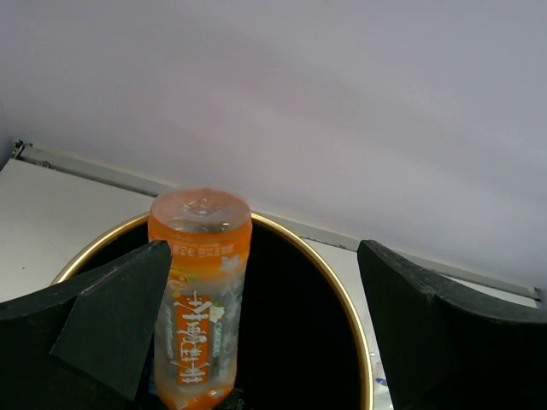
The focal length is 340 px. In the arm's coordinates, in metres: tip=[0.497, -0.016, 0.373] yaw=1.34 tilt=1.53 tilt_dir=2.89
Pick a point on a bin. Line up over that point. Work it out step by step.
Bin: pixel (291, 325)
Spot straight below the gripper: (218, 302)
Offset right in the picture: about 0.087 m
Offset up in the picture: about 0.018 m, after correcting for the viewing angle (in raw pixels, the point is below the landing spot)
Picture right, in the arm's axes = (cos(yaw), sin(yaw)) = (cos(1.34), sin(1.34)) = (0.229, 0.973)
Picture up, in the arm's axes = (-sin(yaw), cos(yaw)) = (-0.973, 0.229)
Move = offset right * picture right + offset up * picture up = 0.087 * (0.229, 0.973) + 0.018 * (-0.973, 0.229) = (0.002, 0.089) m
Target = tip + move = (0.497, -0.016) + (0.002, 0.089) = (0.499, 0.073) m
Length of the move = sqrt(0.002^2 + 0.089^2) = 0.089 m
Already lined up (within 0.02 m)? 0.089 >= 0.02, so no
